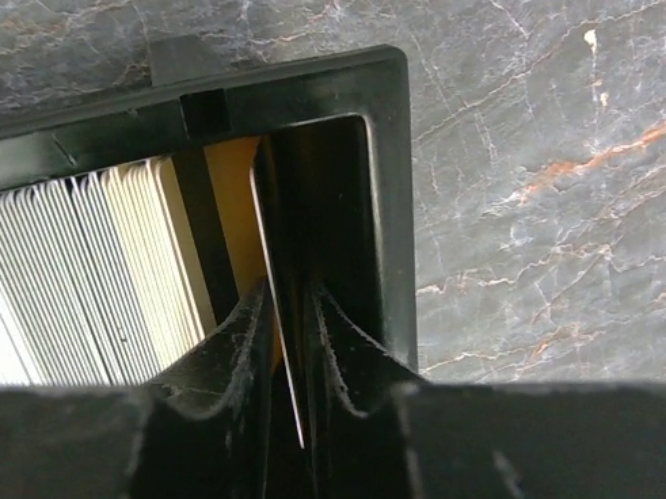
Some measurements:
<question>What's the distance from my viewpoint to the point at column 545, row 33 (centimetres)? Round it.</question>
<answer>19 centimetres</answer>
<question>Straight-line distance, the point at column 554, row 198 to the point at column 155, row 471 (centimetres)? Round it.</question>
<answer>22 centimetres</answer>
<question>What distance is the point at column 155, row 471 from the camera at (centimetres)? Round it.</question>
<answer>3 centimetres</answer>
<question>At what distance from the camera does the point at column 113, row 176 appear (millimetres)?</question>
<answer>109 millimetres</answer>
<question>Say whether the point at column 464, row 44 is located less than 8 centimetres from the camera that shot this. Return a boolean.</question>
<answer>false</answer>
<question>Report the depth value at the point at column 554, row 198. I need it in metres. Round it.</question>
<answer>0.22 metres</answer>
